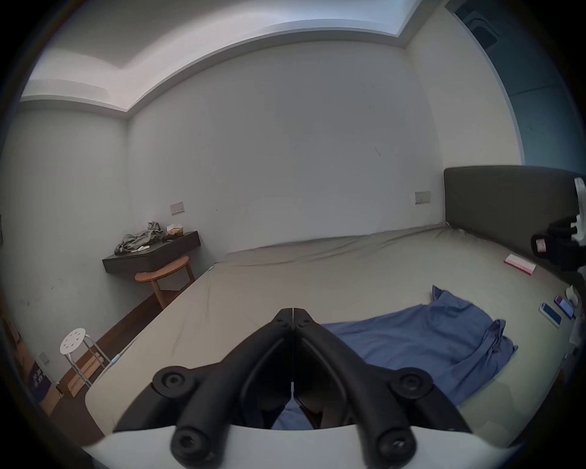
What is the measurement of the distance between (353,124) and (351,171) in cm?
38.5

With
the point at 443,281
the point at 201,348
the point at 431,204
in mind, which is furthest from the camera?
the point at 431,204

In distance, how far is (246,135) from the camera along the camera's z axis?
1203 millimetres

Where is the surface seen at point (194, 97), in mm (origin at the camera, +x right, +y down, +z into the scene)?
(-940, -1308, 1121)

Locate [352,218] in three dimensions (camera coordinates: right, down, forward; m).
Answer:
(0.459, -0.134, 1.300)

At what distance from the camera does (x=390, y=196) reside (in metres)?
1.227

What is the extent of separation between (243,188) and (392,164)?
1.206 meters

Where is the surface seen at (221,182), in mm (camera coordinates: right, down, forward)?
(-597, -437, 1314)

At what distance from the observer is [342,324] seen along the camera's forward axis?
480 millimetres

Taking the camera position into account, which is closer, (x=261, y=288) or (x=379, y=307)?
(x=379, y=307)

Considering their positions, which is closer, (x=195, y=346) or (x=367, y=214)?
(x=195, y=346)

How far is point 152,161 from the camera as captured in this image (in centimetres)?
130.1

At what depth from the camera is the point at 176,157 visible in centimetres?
128.0

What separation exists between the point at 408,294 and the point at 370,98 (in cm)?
143.7

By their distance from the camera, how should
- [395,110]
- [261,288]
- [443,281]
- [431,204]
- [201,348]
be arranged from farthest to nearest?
[431,204] > [395,110] > [261,288] > [443,281] > [201,348]

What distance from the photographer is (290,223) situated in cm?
135.3

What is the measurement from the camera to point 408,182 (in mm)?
1179

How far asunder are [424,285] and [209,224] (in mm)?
1565

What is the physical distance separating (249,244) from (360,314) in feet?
3.626

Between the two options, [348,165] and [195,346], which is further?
[348,165]

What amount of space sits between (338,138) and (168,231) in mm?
1569

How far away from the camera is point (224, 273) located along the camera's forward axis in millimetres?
1025

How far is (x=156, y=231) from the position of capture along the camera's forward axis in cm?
128.4
